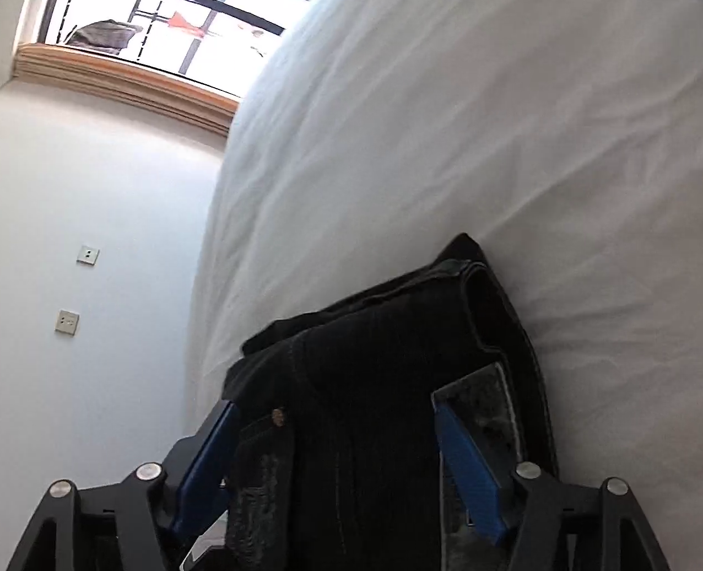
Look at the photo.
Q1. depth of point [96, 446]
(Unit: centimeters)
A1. 79.6 centimeters

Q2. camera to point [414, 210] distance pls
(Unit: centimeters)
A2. 17.8 centimeters

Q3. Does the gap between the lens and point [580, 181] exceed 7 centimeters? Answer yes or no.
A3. yes

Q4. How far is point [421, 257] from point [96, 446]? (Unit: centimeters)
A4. 121.2 centimeters

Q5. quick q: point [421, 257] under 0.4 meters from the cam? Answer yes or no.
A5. yes

